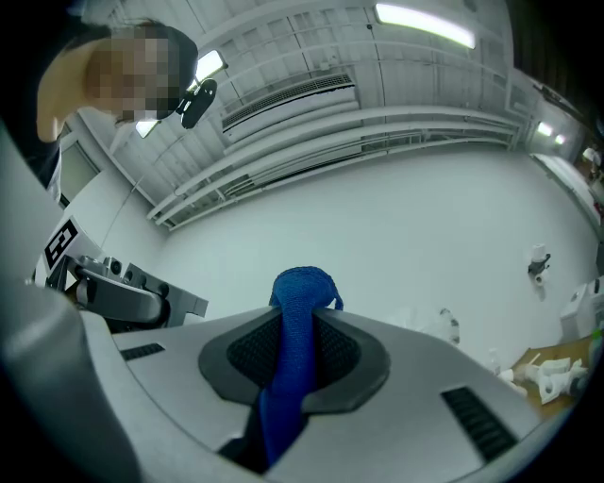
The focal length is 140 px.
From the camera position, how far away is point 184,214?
2079mm

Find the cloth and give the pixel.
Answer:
[294,330]

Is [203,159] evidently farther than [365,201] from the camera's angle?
Yes

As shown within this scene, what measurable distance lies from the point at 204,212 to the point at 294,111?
1613 millimetres

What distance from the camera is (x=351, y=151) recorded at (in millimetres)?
1270

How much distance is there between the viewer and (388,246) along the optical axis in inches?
29.52

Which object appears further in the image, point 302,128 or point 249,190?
point 249,190

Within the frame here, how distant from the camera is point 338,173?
134.6 centimetres

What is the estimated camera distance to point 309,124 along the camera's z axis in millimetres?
1013

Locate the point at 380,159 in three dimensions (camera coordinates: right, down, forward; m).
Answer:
(0.858, -0.820, 1.274)

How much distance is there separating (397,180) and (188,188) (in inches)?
86.16

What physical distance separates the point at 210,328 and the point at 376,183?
1.34 metres

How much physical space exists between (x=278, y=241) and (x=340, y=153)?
3.516 feet

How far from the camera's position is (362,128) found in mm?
1019

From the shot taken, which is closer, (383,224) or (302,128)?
(383,224)

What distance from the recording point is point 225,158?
1201mm

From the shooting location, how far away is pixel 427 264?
606mm

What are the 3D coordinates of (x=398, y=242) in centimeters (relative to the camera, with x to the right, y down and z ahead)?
(58.4, 3.3, 73.9)
